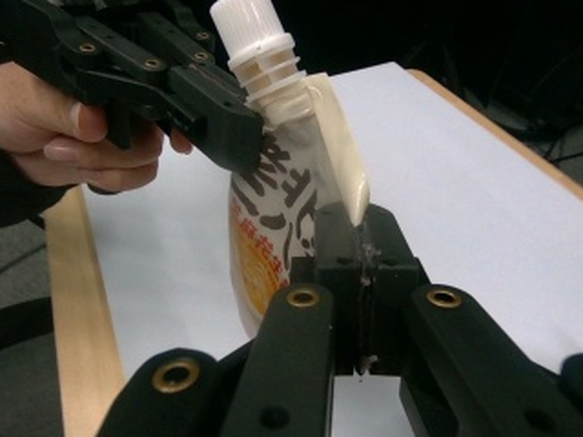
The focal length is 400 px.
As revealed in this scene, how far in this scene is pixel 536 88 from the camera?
57.39 inches

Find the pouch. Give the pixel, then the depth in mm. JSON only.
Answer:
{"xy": [279, 226], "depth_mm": 145}

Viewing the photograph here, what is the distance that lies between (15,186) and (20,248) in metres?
1.276

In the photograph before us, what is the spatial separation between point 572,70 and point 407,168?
131.0cm

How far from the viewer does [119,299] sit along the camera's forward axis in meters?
0.355

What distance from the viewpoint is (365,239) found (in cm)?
9.0

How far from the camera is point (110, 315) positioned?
36.5cm

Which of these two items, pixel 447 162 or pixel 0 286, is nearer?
pixel 447 162

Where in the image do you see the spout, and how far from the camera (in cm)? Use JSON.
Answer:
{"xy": [255, 44], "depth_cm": 12.3}

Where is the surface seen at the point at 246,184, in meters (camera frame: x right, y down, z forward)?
(-0.017, -0.013, 0.151)

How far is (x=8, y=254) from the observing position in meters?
1.286

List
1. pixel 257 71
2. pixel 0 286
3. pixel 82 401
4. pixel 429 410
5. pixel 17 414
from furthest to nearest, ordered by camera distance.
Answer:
1. pixel 0 286
2. pixel 17 414
3. pixel 82 401
4. pixel 257 71
5. pixel 429 410

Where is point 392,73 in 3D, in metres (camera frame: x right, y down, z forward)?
(0.164, -0.234, 0.629)

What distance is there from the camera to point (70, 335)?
0.353 meters

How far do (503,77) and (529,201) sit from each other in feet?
4.403

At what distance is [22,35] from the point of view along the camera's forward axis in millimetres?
154

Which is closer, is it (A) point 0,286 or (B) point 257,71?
(B) point 257,71

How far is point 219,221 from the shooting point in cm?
41.7

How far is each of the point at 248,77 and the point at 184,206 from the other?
32.0 cm
